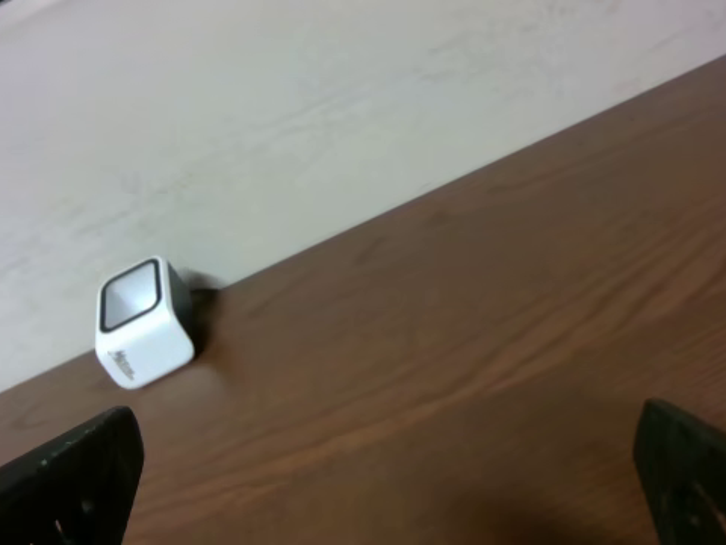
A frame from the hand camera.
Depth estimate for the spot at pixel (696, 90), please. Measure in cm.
53.2 cm, roughly.
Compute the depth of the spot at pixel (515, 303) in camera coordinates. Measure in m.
The depth is 0.372 m.
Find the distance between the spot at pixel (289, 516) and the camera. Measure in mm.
Estimated at 301 mm.
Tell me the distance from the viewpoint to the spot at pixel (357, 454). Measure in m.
Close to 0.317 m.
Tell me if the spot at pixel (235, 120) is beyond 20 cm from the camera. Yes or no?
yes
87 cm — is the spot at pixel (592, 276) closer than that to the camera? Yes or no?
yes
